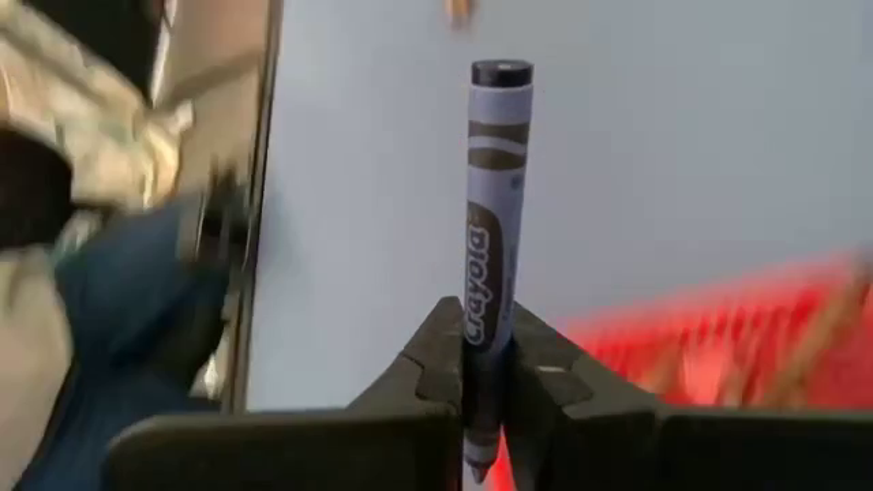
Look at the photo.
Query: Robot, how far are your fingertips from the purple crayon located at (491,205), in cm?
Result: 4.6
